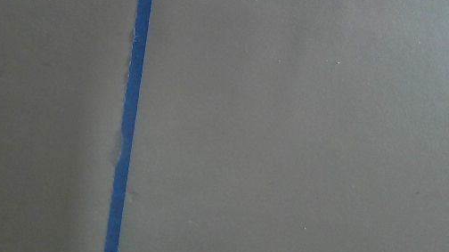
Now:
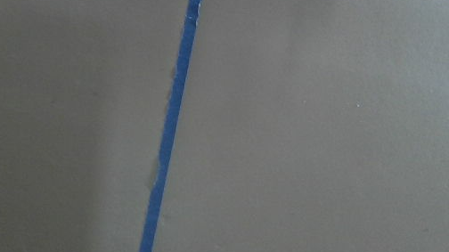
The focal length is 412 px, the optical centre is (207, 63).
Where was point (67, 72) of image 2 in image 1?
[13, 41]
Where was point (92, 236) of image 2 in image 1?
[55, 217]
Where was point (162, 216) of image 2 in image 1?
[130, 193]
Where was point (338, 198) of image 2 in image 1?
[321, 164]
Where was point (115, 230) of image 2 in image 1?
[80, 209]
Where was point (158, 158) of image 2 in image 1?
[121, 130]
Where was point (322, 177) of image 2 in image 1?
[302, 143]
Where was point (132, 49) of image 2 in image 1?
[84, 12]
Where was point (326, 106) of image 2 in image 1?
[304, 65]
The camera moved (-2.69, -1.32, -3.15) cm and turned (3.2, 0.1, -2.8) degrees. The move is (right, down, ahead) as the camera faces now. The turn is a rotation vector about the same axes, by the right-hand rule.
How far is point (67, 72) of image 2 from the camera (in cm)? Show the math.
Match in image 1: (13, 41)
Lens distortion: small
Without the rotation = (13, 41) rotated by (-3.2, -0.1, 2.8) degrees = (13, 55)
Disparity in x = 13 - 67 = -54 px
Pixels from centre = 13 - 207 = -194 px
Depth = (focal length × move right - pixels from centre × move ahead) / disparity = (412 × (-2.69) - (-194) × (-3.15)) / (-54) = (-1108.28 - 611.1) / (-54) = -1719.38 / (-54) = 31.8 cm
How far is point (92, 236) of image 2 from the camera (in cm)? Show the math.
Match in image 1: (55, 217)
Lens distortion: small
Without the rotation = (55, 217) rotated by (-3.2, -0.1, 2.8) degrees = (43, 236)
Disparity in x = 43 - 92 = -49 px
Pixels from centre = 43 - 207 = -164 px
Depth = (focal length × move right - pixels from centre × move ahead) / disparity = (412 × (-2.69) - (-164) × (-3.15)) / (-49) = (-1108.28 - 516.6) / (-49) = -1624.88 / (-49) = 33.2 cm
